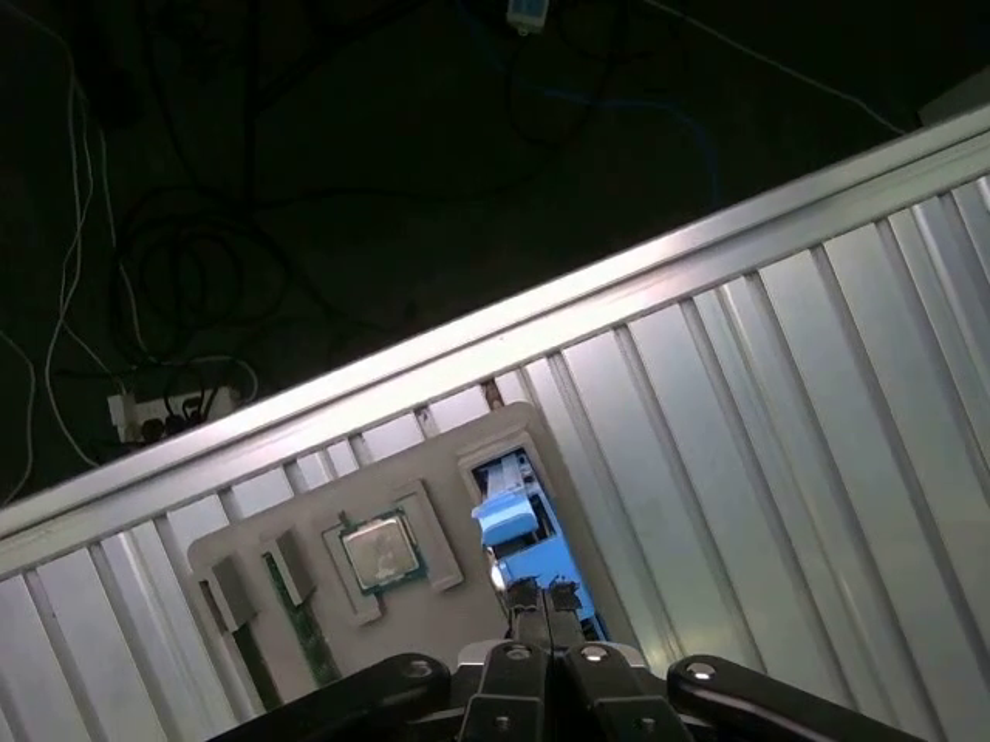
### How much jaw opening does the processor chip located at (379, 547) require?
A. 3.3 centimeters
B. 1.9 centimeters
A. 3.3 centimeters

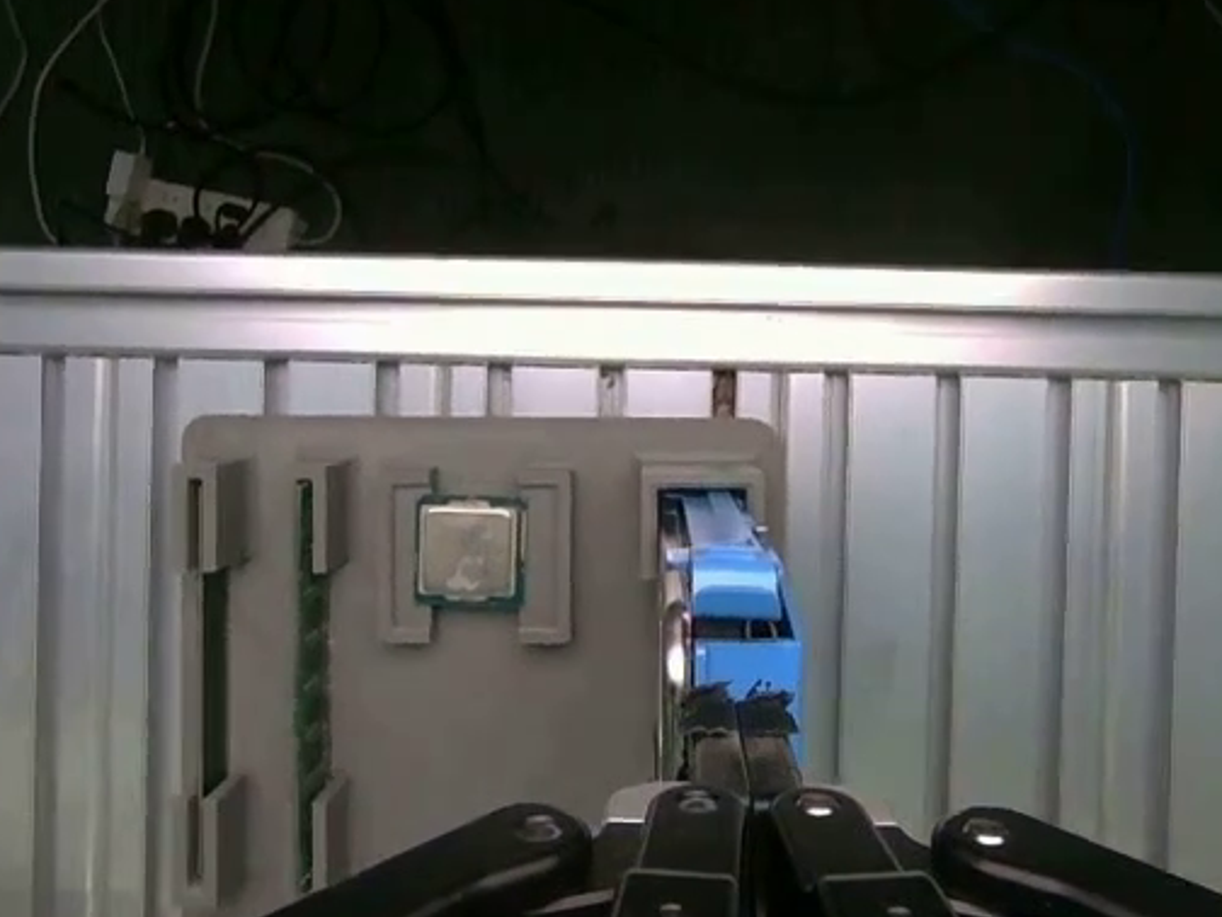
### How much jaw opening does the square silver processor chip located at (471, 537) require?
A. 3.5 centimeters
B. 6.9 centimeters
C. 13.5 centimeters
A. 3.5 centimeters

